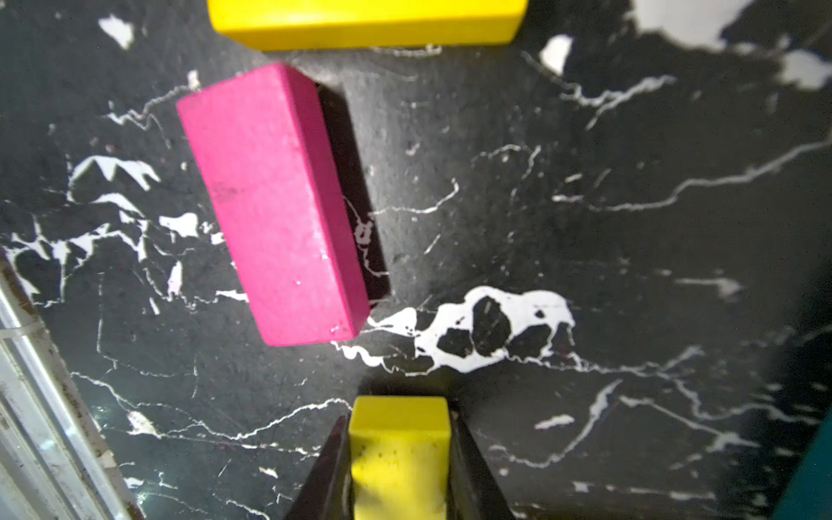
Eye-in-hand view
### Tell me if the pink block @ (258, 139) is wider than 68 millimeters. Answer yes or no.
no

